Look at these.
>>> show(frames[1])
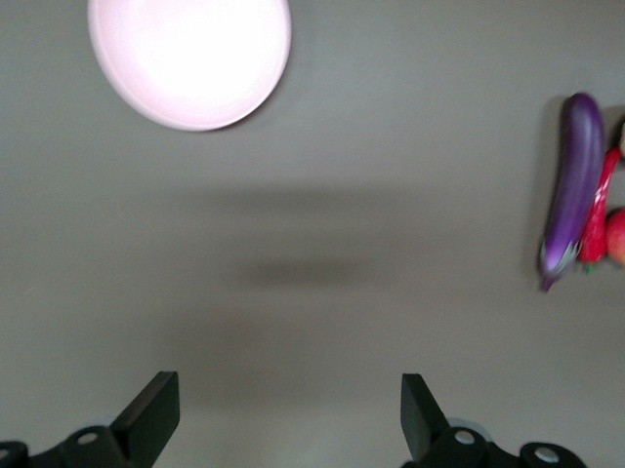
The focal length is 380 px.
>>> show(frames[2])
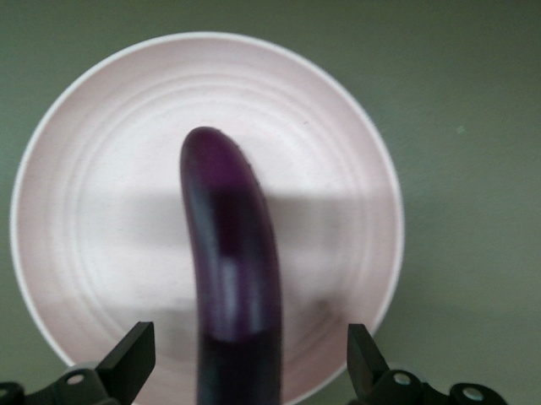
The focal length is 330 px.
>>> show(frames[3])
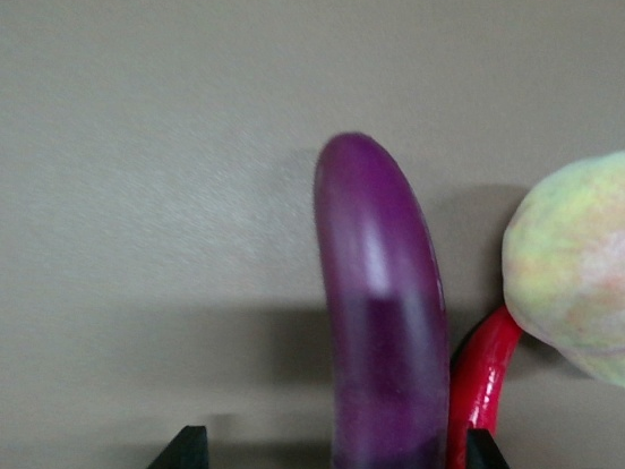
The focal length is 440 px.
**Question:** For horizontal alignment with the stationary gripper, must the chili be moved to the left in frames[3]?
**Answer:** Yes.

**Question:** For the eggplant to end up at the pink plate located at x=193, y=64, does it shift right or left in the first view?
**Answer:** Left.

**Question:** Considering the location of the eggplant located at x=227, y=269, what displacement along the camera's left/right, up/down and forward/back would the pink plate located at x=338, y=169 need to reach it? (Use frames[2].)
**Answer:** Left 56 mm, down 49 mm, back 33 mm.

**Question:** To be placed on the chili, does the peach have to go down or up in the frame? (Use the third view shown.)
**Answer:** Down.

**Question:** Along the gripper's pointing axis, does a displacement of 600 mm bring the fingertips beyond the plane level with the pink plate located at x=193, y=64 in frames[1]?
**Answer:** Yes.

